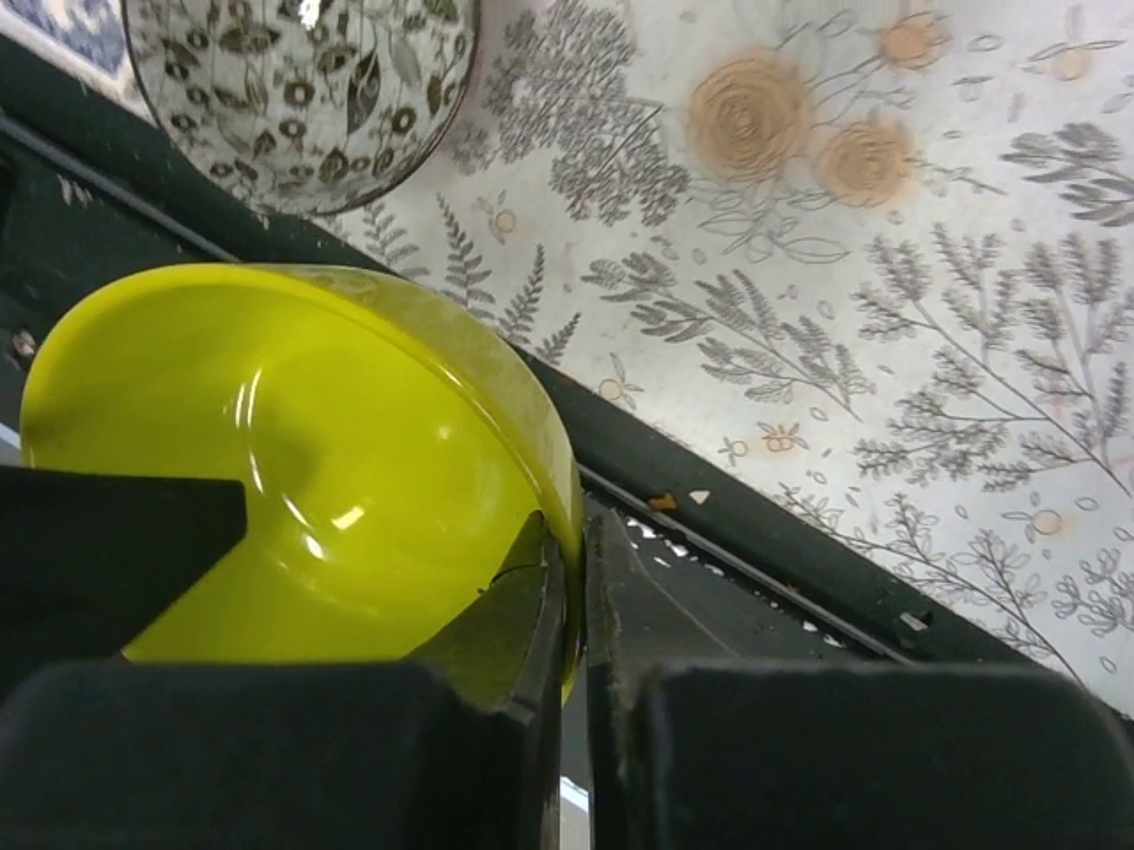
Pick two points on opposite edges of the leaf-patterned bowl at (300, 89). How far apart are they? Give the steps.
Physical span ≈ 9.6 cm
Edge pixels: (149, 108), (456, 108)
Span in pixels = 456 - 149 = 307 px
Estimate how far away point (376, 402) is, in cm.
17.3
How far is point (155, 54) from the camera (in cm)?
24.1
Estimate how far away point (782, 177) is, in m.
0.257
